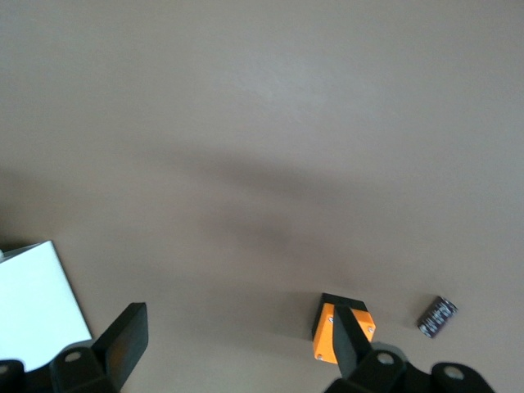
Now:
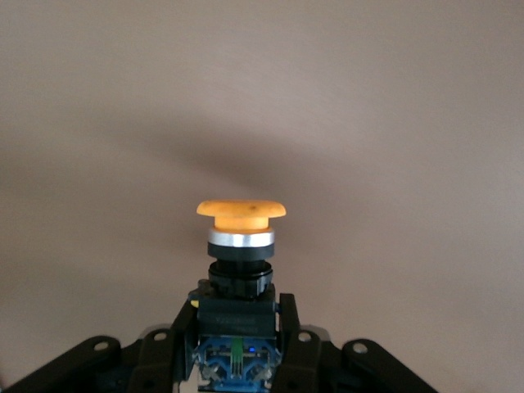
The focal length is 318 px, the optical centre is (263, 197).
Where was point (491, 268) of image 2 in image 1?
[423, 175]
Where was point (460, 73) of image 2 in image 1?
[374, 24]
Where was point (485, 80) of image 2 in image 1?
[394, 28]
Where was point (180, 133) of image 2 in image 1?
[179, 90]
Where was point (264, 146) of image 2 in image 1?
[238, 94]
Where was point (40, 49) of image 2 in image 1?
[85, 42]
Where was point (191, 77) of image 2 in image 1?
[183, 49]
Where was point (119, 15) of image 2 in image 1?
[133, 13]
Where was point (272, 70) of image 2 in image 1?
[237, 39]
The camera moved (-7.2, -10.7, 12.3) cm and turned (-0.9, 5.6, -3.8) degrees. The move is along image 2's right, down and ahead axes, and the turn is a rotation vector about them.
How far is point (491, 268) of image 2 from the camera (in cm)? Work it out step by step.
Same point in image 1: (423, 175)
Lens distortion: small
Without the rotation = (423, 175) rotated by (0.9, -5.6, 3.8) degrees = (387, 180)
Parallax in x = 387 - 491 = -104 px
Pixels from centre = 387 - 263 = 124 px
Depth = (focal length · move right - pixels from centre · move ahead) / parallax = (318 · (-7.2) - 124 · 12.3) / (-104) = (-2289.6 - 1525.2) / (-104) = -3814.8 / (-104) = 36.7 cm
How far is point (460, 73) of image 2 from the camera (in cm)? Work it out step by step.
Same point in image 1: (374, 24)
Lens distortion: small
Without the rotation = (374, 24) rotated by (0.9, -5.6, 3.8) degrees = (352, 29)
Parallax in x = 352 - 460 = -108 px
Pixels from centre = 352 - 263 = 89 px
Depth = (focal length · move right - pixels from centre · move ahead) / parallax = (318 · (-7.2) - 89 · 12.3) / (-108) = (-2289.6 - 1094.7) / (-108) = -3384.3 / (-108) = 31.3 cm
